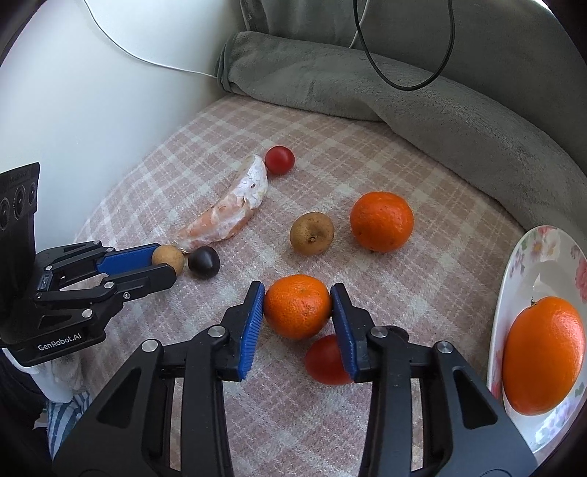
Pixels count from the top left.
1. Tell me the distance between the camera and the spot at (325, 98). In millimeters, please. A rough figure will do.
213mm
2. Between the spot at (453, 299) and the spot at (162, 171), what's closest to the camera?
The spot at (453, 299)
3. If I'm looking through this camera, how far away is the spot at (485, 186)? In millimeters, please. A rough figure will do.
144mm
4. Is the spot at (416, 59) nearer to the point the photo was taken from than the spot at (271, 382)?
Nope
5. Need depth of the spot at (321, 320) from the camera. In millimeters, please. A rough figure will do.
107mm
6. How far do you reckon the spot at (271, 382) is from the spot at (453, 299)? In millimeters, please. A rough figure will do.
128mm
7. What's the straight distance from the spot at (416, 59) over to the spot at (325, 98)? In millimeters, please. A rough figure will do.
110mm
